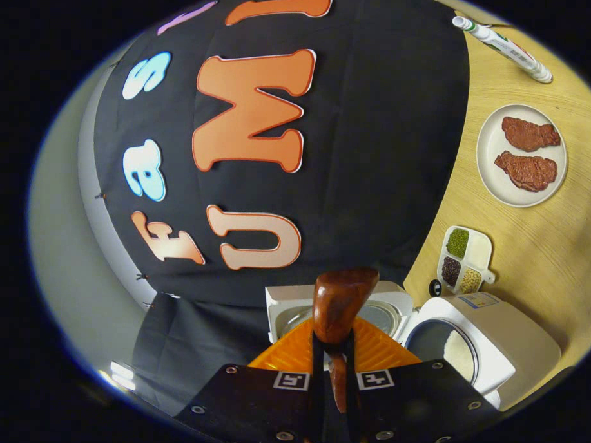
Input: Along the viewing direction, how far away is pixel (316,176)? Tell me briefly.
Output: It's 54.0 cm away.
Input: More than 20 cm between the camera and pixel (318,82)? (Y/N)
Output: Y
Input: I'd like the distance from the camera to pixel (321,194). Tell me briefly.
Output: Roughly 57.3 cm.
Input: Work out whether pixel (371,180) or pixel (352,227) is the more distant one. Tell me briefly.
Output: It would be pixel (352,227).
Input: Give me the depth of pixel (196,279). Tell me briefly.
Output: Close to 92.9 cm.
